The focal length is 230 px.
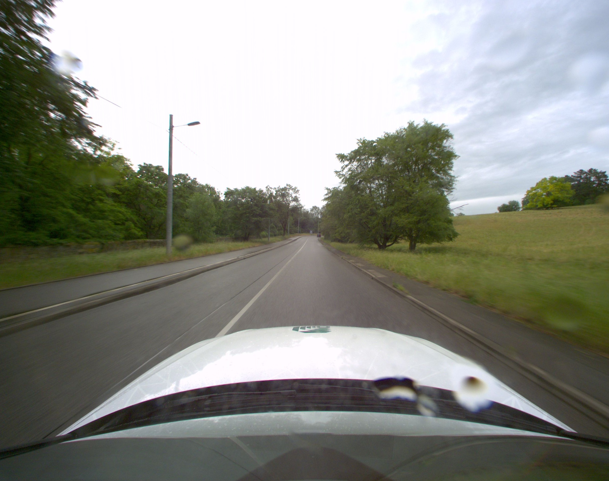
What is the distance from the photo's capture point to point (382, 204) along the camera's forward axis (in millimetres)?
23318

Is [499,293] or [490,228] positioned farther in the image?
[490,228]

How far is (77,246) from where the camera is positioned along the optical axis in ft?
43.3

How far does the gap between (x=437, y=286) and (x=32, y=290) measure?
11280 mm

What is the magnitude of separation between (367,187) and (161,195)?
993 inches

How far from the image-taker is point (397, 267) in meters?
10.4

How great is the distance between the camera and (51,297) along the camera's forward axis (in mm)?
5759

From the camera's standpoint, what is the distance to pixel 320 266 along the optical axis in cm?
1332

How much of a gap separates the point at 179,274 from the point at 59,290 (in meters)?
3.51

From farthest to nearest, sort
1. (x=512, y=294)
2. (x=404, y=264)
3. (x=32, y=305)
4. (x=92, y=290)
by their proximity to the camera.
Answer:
(x=404, y=264)
(x=92, y=290)
(x=32, y=305)
(x=512, y=294)

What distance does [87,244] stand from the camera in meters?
13.8

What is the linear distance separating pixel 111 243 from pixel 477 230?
236 ft

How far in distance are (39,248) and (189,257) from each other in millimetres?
6656

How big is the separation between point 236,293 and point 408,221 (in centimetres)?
1574

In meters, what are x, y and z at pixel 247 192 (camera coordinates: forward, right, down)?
(40.63, -9.92, -8.27)

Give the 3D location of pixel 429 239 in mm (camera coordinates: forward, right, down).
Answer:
(19502, 10700, -115)

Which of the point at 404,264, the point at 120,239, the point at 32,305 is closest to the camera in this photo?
the point at 32,305

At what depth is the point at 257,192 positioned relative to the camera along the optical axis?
41.5m

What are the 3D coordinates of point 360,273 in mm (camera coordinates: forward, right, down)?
(10259, 2505, 1444)

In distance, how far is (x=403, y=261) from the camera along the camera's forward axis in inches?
423

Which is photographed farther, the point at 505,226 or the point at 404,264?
the point at 505,226

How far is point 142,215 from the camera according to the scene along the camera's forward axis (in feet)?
114
